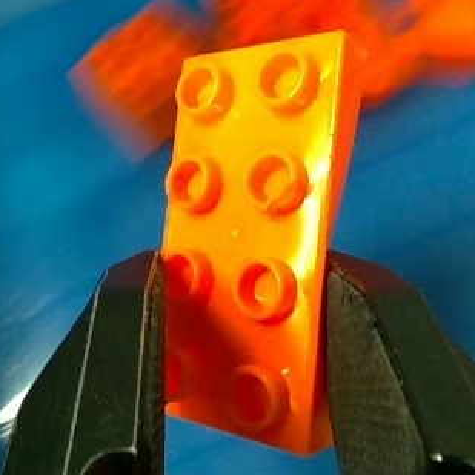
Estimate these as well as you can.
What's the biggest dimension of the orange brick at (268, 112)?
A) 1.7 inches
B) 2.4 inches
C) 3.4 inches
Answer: B
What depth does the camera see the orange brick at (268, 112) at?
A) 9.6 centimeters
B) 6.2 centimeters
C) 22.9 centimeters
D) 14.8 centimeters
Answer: A
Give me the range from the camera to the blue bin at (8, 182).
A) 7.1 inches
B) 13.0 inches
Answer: A
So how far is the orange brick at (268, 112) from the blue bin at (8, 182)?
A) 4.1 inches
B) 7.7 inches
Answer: A
